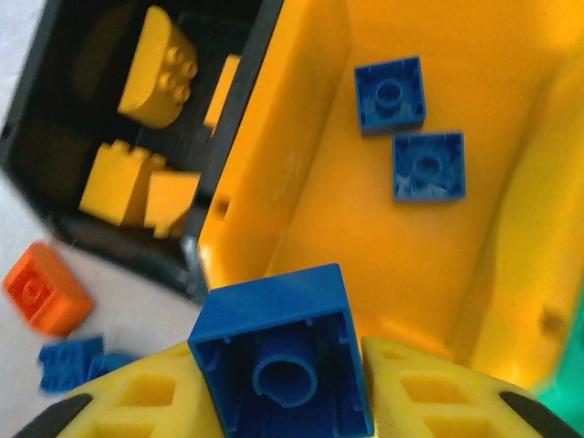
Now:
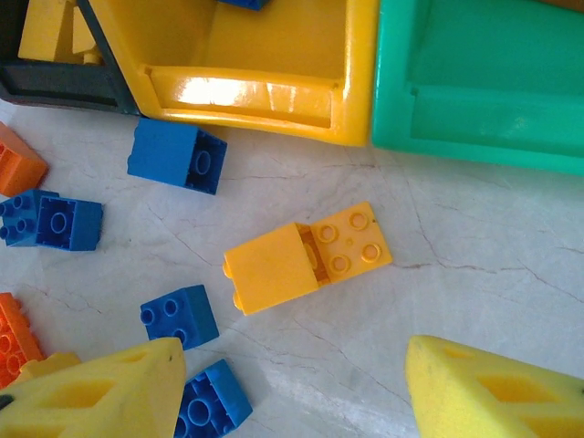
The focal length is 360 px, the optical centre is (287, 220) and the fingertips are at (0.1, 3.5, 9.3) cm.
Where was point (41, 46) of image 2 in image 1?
[108, 203]
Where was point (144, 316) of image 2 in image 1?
out of view
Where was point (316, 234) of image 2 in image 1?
out of view
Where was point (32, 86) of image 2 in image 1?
[94, 244]
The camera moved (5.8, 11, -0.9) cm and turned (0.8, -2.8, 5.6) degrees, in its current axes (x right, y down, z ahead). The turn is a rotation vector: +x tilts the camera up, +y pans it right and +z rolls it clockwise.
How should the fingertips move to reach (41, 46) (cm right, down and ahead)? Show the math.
In image 1: (108, 203)
Lens distortion: small
Corrected for the turn = (108, 203) rotated by (-0.8, 2.8, -5.6) degrees = (129, 225)
Shift in y = 225 - 46 = 179 px
Pixels from centre = 225 - 220 = 5 px
Depth = (focal length × move down - pixels from centre × move ahead) / shift = (360 × 11 - 5 × (-0.9)) / 179 = (3960 - (-4.5)) / 179 = 3964.5 / 179 = 22.1 cm
Right of the camera ≈ -15.3 cm
Down from the camera ≈ -10.8 cm
Offset = (right, down, depth) - fingertips = (-15.3, -10.8, 22.1) - (0.1, 3.5, 9.3) = (-15.4, -14.3, 12.8) cm
Would closing now pinch that exact spot? no
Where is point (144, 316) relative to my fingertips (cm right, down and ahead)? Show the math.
In image 1: out of view, so can't triangulate
Depth ≈ 19.4 cm
Right of the camera = (x - centre x) × depth / focal length = (144 - 287) × 19.4 / 360 = -7.7 cm
Down from the camera = (y - centre y) × depth / focal length = (316 - 220) × 19.4 / 360 = 5.2 cm
Offset = (right, down, depth) - fingertips = (-7.7, 5.2, 19.4) - (0.1, 3.5, 9.3) = (-7.8, 1.7, 10.1) cm
Would closing now pinch that exact spot? no
